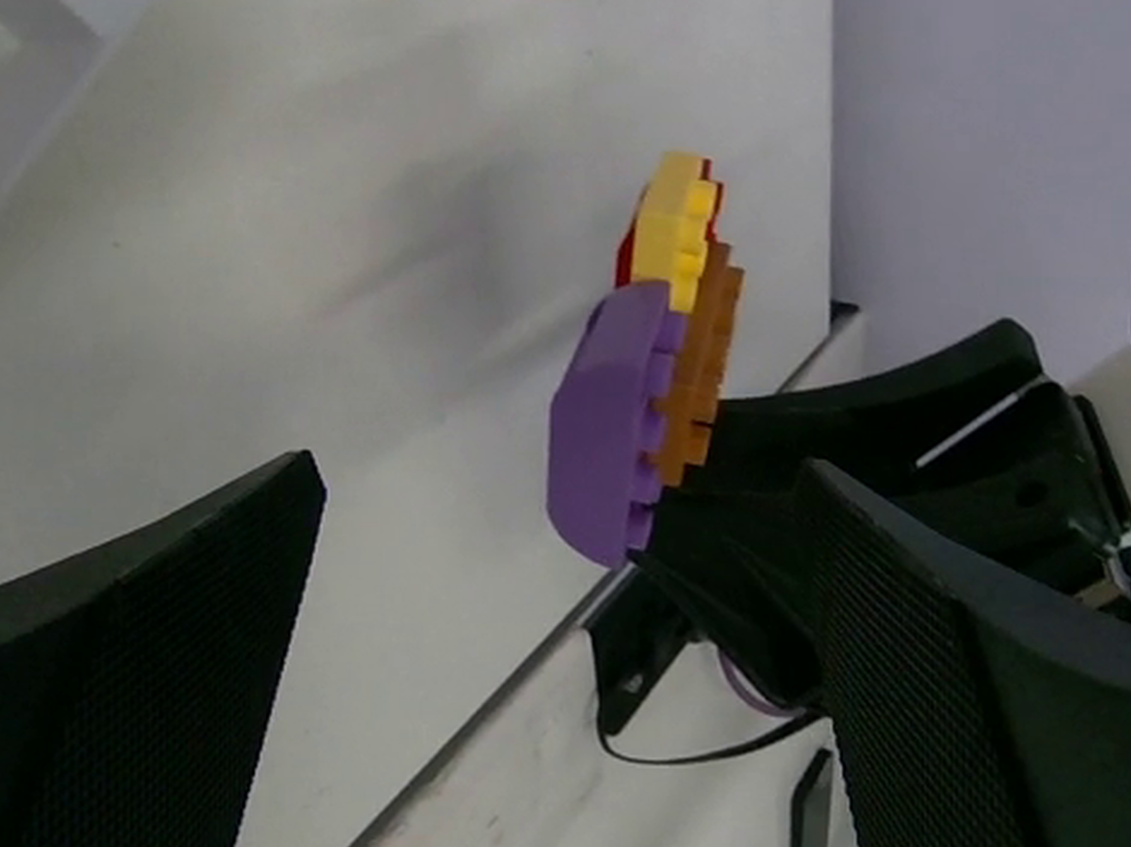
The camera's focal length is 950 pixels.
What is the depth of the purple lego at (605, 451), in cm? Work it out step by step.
True span ≈ 6.2 cm
Endpoints: (589, 559), (630, 285)
Apparent span = √((630 − 589)² + (559 − 285)²) = 277 px
Distance = focal length × true span ÷ apparent span = 950 × 6.2 ÷ 277 = 21.3 cm
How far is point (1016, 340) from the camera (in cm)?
25.3
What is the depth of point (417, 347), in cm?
32.8
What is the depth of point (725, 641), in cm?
25.6
